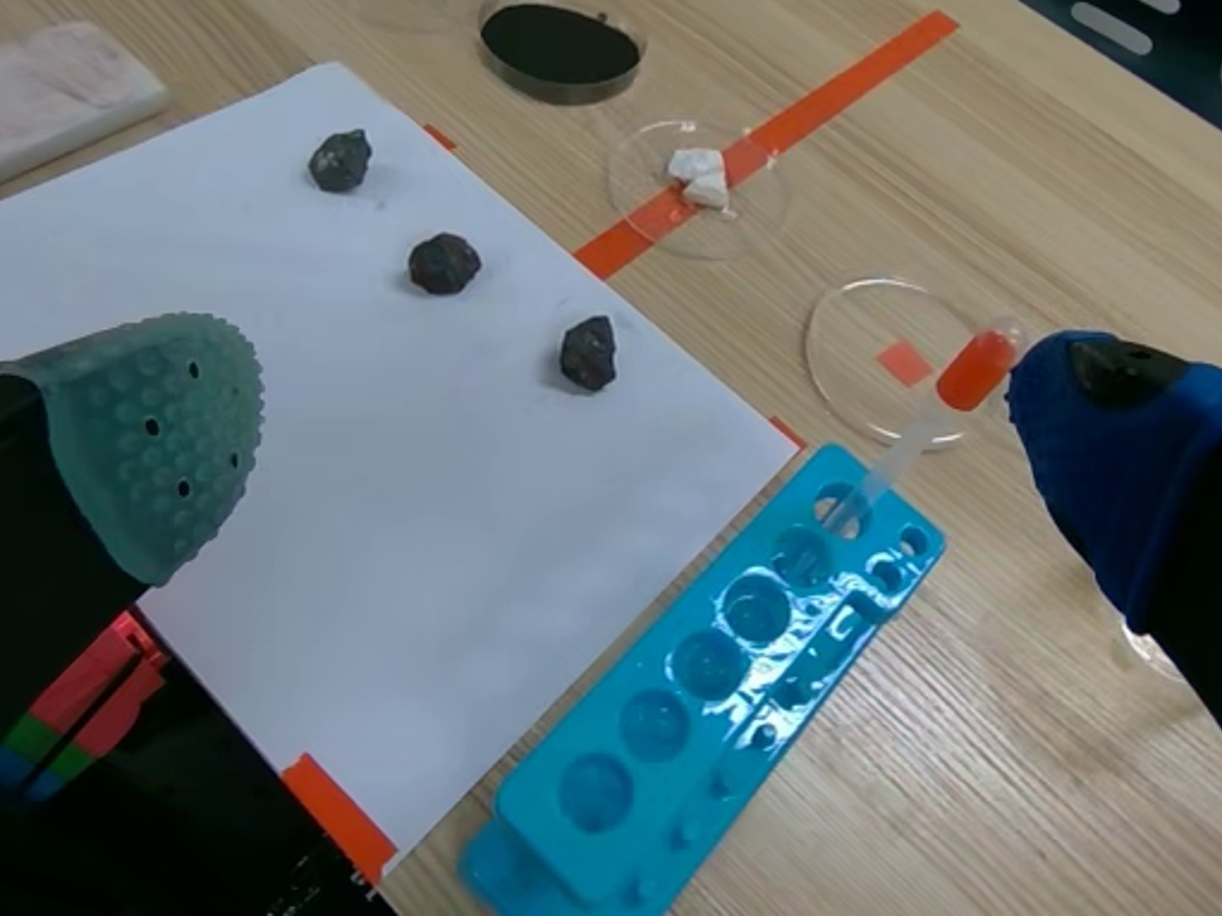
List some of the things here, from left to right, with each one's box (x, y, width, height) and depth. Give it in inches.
- black rock: [308, 129, 65, 65], 15.7 in
- black rock: [409, 232, 74, 62], 15.0 in
- black rock: [560, 316, 57, 76], 14.6 in
- clear petri dish: [605, 120, 184, 141], 17.7 in
- white stone: [667, 148, 58, 36], 17.8 in
- white stone: [684, 170, 45, 43], 17.5 in
- clear petri dish: [804, 277, 169, 165], 16.7 in
- plastic pipette: [823, 318, 205, 215], 9.2 in

